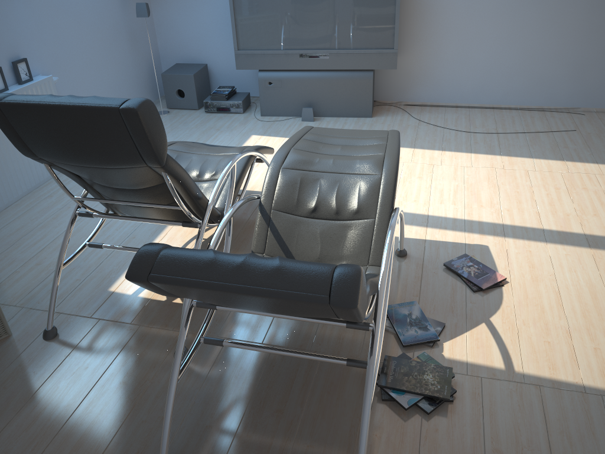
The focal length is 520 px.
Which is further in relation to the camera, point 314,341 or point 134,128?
point 314,341

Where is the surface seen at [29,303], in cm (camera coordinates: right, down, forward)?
(-158, 44, 303)

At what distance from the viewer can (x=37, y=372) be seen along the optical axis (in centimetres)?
255

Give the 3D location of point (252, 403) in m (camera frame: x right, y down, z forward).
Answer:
(-0.22, 0.79, 2.33)

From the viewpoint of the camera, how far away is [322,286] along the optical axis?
1.52 meters

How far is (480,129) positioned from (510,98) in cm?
75

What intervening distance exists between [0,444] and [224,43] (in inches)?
193

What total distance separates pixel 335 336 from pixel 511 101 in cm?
402

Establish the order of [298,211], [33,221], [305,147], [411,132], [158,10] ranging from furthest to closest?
[158,10], [411,132], [33,221], [305,147], [298,211]

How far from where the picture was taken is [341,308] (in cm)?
149

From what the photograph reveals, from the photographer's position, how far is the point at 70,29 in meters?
4.79

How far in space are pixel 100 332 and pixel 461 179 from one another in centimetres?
289

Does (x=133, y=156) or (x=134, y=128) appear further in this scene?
(x=133, y=156)

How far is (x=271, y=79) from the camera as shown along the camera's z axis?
218 inches

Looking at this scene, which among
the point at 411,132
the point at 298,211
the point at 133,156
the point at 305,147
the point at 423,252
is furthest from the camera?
the point at 411,132

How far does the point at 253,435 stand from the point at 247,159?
5.75 feet

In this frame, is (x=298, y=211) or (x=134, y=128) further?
(x=298, y=211)

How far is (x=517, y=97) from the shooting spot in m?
5.54

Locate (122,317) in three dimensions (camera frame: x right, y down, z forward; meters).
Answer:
(-0.99, 0.50, 2.89)

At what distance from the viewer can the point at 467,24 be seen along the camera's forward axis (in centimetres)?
531

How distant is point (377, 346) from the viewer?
1.95 meters

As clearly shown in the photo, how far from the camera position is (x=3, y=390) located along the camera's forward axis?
2.46m

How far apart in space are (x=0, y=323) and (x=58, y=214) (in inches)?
54.2
